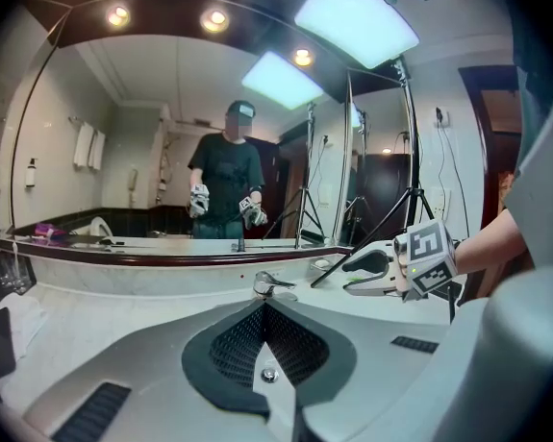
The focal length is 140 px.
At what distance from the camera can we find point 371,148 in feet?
2.713

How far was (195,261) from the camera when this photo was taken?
1.137ft

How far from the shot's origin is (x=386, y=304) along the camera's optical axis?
1.366 feet

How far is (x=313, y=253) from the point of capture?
1.891ft

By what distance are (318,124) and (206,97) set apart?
1.248 m

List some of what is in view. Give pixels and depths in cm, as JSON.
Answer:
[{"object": "faucet", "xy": [269, 285], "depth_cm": 34.7}]

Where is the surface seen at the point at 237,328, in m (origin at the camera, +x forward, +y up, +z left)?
(0.068, -0.061, 0.021)

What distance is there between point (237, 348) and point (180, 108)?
7.085 feet

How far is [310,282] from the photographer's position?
561mm

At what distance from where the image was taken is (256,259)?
0.442 metres

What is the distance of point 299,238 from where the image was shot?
712mm

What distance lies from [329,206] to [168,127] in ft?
6.587

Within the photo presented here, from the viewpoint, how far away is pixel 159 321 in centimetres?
23.2

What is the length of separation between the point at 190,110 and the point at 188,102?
147 millimetres

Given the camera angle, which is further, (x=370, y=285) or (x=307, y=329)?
(x=370, y=285)

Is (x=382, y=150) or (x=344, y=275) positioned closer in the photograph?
(x=344, y=275)

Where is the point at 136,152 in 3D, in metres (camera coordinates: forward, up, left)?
(1.050, 0.749, 1.453)
